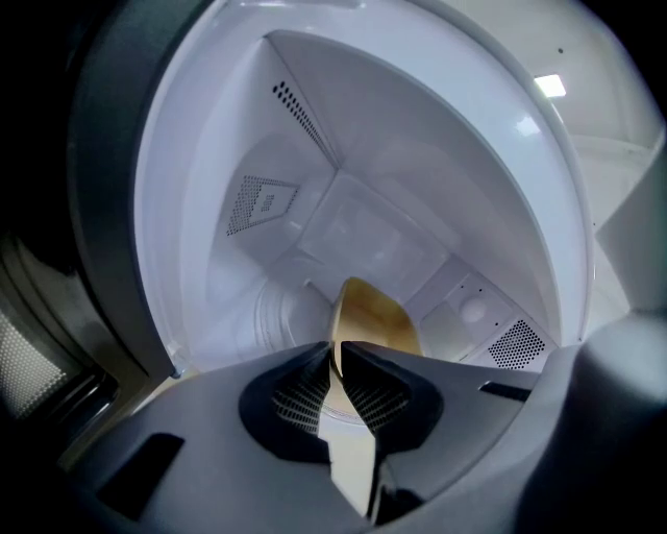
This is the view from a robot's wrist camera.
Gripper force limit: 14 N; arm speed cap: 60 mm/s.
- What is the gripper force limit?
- 14 N
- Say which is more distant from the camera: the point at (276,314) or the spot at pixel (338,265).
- The more distant is the spot at pixel (338,265).
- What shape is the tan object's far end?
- Its far end is broad and rounded.
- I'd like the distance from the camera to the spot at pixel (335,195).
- The spot at pixel (335,195) sits about 27.0 centimetres away.
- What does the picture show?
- A gripper with dark-padded fingers is in front of an open white appliance cavity with perforated vents, and a tan, rounded object is visible between the fingers.
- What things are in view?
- Gripper fingers, white appliance interior, perforated vents, tan object
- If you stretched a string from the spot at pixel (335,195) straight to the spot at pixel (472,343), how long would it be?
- I'd say 31.4 centimetres.
